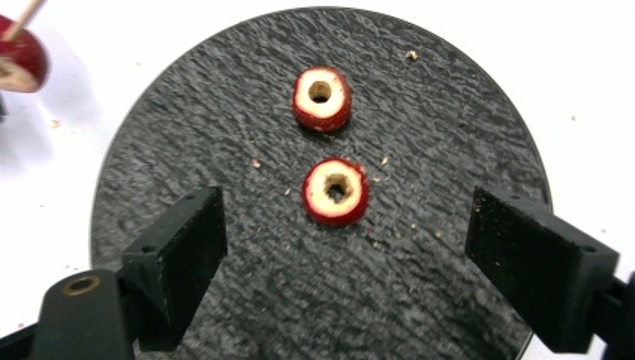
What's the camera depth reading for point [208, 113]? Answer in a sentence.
From where the picture was taken, point [208, 113] is about 174 mm away.
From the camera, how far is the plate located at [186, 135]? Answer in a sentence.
Measured from the camera, the plate located at [186, 135] is 171 mm away.
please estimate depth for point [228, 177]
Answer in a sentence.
In camera coordinates, point [228, 177] has a depth of 168 mm.
